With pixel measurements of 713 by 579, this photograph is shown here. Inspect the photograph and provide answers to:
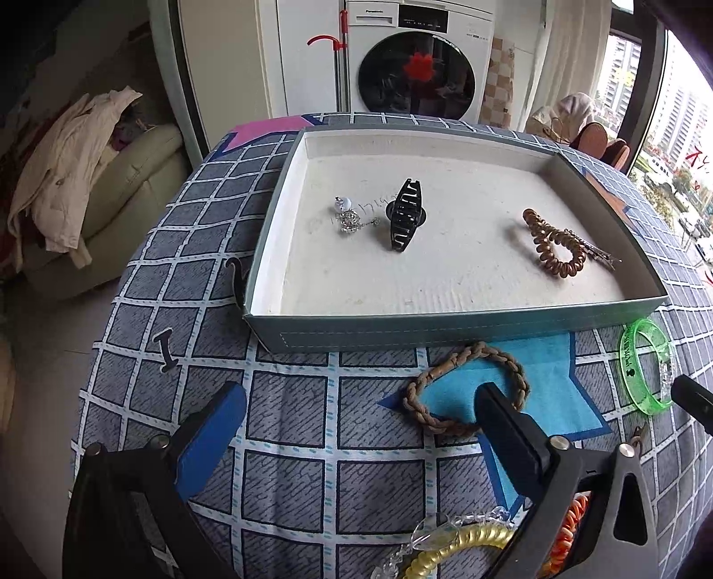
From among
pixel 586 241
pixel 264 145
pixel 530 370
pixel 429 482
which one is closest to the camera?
pixel 429 482

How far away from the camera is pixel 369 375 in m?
0.13

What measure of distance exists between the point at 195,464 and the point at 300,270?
11.9 cm

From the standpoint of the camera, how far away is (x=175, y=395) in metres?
0.12

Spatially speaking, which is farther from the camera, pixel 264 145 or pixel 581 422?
pixel 264 145

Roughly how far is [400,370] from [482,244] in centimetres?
10.6

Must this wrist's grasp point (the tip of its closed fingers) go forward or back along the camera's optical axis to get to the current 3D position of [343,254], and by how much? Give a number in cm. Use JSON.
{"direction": "forward", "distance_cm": 3.4}

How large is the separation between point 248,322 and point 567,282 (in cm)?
20.1

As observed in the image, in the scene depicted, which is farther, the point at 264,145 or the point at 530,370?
the point at 264,145

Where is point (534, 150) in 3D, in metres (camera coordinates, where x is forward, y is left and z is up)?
(0.226, -0.196, 0.173)

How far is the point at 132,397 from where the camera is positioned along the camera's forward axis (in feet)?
0.38

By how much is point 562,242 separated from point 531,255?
0.101 feet

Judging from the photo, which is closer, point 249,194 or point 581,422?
point 581,422

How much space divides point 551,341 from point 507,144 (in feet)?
0.72

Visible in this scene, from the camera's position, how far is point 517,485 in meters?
0.06

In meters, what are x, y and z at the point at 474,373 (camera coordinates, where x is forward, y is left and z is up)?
(0.125, -0.057, -0.034)

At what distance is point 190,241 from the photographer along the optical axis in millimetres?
186

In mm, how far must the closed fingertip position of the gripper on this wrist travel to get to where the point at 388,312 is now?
36

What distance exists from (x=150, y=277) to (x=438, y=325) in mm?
204

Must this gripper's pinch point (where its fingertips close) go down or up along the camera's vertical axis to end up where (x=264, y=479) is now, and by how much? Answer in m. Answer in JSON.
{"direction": "down", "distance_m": 0.041}

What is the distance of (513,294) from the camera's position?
148mm

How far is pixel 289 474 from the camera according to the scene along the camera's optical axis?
0.10 meters

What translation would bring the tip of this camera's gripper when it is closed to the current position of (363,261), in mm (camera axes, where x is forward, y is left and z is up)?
(31, -3, 60)

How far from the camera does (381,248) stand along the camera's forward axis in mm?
167

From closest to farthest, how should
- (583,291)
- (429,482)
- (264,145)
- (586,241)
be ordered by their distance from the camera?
(429,482), (583,291), (586,241), (264,145)

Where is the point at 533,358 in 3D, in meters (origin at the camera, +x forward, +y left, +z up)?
(0.127, -0.095, -0.029)

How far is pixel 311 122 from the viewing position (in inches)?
12.27
